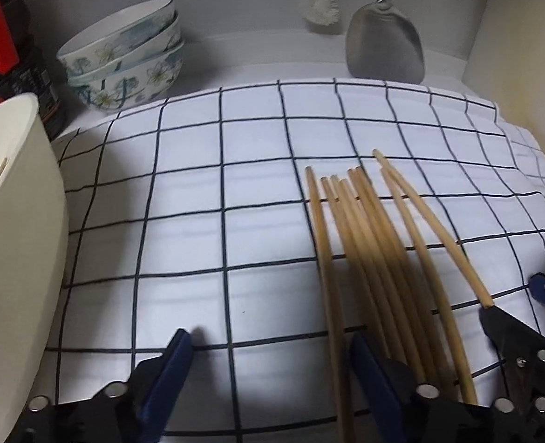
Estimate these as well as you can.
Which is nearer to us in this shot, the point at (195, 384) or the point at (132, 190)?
the point at (195, 384)

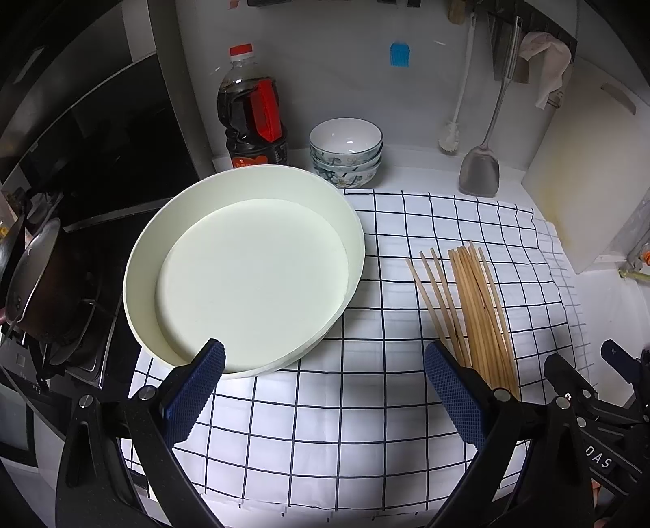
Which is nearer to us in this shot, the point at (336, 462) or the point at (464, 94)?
the point at (336, 462)

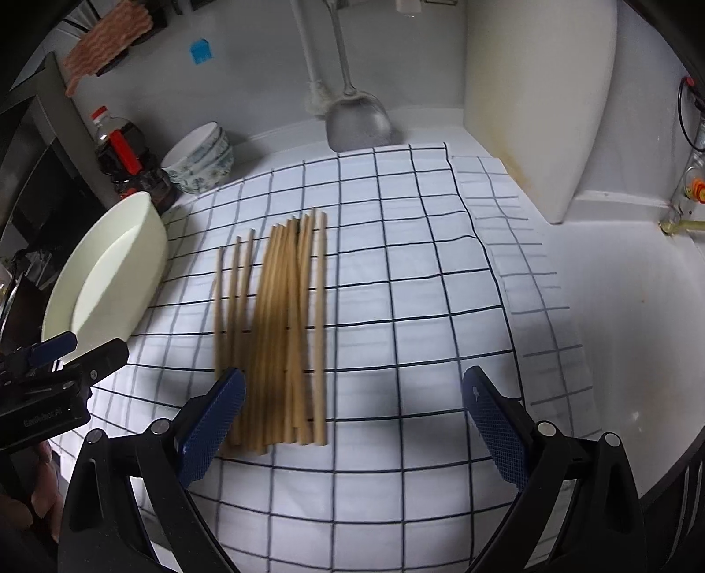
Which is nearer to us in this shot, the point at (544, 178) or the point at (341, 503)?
the point at (341, 503)

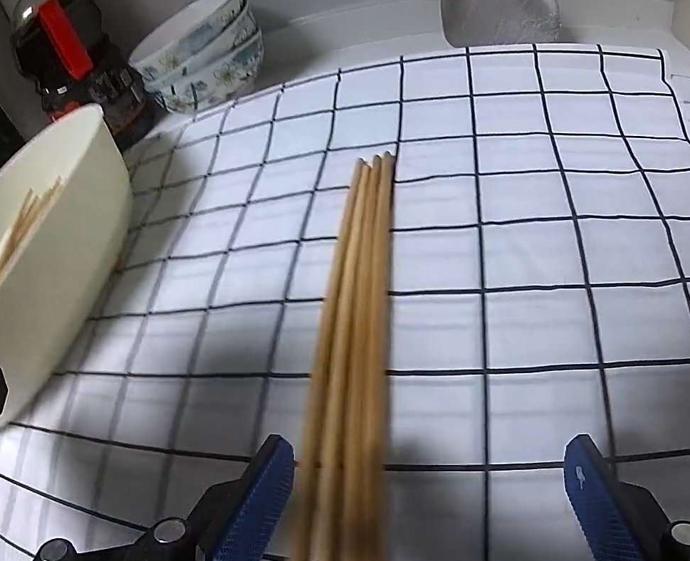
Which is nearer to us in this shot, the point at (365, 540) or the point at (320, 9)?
the point at (365, 540)

